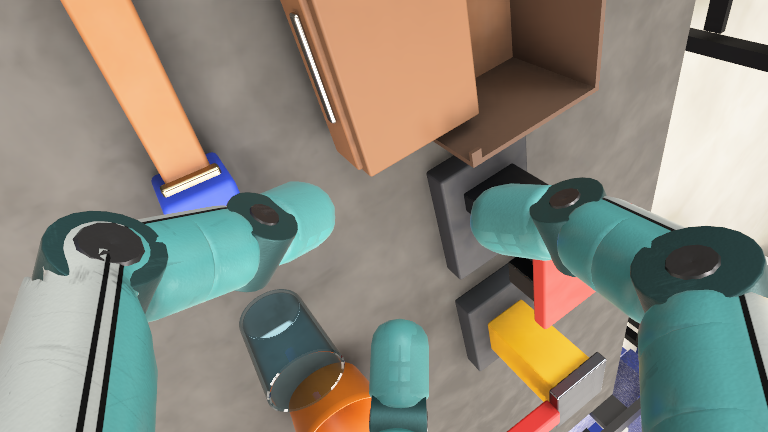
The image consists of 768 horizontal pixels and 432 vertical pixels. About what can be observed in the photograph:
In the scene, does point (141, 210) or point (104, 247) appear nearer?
point (104, 247)

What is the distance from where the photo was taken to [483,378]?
718mm

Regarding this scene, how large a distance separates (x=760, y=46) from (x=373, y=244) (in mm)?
1748

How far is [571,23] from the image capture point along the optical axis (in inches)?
13.19

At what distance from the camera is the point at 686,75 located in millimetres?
1988

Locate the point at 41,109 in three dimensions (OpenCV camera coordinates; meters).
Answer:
(-0.183, -0.057, 0.252)

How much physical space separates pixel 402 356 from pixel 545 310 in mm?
295

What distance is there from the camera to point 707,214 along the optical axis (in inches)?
117.04

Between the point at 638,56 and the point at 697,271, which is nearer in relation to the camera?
the point at 697,271

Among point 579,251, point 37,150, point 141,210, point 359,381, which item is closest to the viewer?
point 579,251

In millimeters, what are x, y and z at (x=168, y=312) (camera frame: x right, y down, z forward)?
(-39, 18, 86)

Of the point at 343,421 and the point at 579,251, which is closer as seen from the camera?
the point at 579,251

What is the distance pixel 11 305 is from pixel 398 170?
0.944ft

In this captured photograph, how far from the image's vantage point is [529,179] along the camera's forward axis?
0.424 m

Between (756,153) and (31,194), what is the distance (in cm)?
362.4

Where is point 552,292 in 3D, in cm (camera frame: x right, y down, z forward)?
(14.0, 6.4, 39.1)

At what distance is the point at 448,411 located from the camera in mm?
712

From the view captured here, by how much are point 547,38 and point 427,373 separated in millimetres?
305

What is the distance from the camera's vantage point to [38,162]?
26.4 cm

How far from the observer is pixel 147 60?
241mm

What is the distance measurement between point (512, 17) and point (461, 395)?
1.771 feet

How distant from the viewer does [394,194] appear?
1.384 feet

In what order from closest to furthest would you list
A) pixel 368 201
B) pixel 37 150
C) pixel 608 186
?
pixel 37 150
pixel 368 201
pixel 608 186
